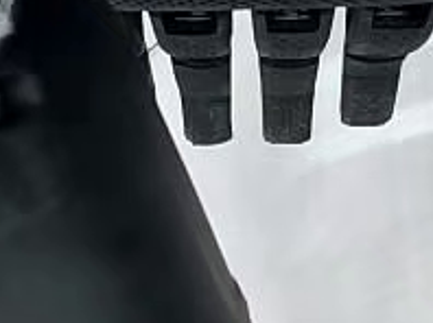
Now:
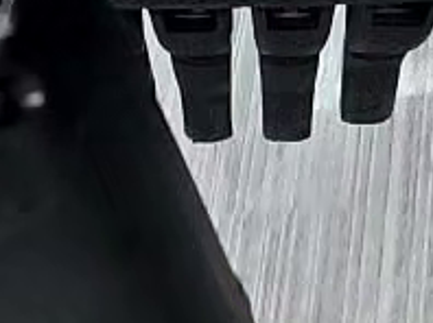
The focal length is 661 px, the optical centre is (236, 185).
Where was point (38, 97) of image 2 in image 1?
on the gripper
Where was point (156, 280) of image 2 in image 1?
on the gripper
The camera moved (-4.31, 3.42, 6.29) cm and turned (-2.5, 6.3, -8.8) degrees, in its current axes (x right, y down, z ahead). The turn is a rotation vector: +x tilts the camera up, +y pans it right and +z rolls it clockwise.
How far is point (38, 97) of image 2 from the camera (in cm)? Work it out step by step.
Same point in image 1: it moves with the camera, so can't triangulate
Depth by eye ≈ 4.8 cm
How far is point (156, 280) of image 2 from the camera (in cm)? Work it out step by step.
Same point in image 1: it moves with the camera, so can't triangulate
Depth by eye ≈ 5.8 cm
